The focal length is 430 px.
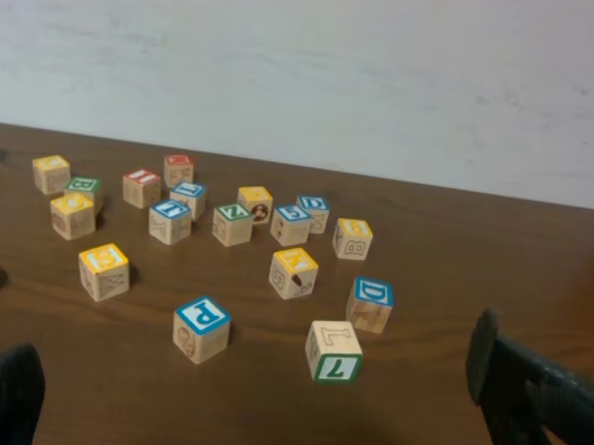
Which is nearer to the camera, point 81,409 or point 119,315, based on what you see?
point 81,409

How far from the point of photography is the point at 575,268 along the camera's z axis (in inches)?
20.60

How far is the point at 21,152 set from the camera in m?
0.506

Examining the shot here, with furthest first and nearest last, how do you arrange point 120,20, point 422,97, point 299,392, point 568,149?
point 568,149 > point 422,97 > point 120,20 > point 299,392

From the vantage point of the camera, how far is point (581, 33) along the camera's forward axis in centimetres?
56.2

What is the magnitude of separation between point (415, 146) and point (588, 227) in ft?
0.859

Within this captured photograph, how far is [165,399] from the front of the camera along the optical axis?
0.265 m

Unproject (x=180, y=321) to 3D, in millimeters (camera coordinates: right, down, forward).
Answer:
(-81, 69, 287)

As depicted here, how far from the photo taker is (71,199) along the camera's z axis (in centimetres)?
38.1

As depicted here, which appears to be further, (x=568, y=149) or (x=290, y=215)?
(x=568, y=149)

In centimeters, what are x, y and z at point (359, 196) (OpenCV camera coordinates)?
(8.1, -3.5, 57.7)

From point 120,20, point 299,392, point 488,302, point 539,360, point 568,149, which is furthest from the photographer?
point 568,149

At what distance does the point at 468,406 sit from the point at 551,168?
46.9 centimetres

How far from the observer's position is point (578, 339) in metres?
0.408

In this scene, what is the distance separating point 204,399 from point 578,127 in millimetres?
620

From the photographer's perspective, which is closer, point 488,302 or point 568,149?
point 488,302

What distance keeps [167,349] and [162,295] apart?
0.057 m

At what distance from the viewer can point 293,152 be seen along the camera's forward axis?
0.619 metres

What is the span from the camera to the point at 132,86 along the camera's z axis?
55.8 centimetres

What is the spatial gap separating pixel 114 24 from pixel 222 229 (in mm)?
321

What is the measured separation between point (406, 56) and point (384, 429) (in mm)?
454

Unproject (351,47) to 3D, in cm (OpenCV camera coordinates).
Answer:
(6.8, -22.4, 55.1)

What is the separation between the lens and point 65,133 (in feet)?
1.889
